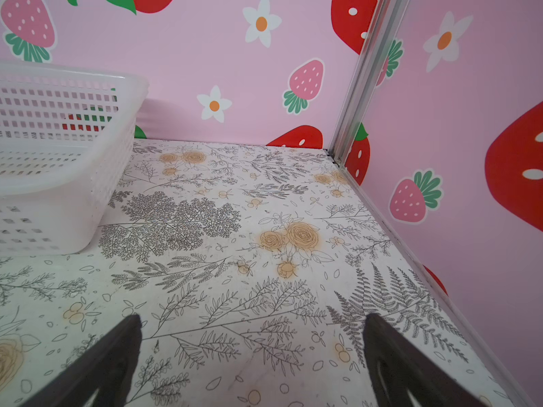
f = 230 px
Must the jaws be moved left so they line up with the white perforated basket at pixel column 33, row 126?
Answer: Yep
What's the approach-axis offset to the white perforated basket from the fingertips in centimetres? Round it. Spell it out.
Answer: Twenty-nine centimetres
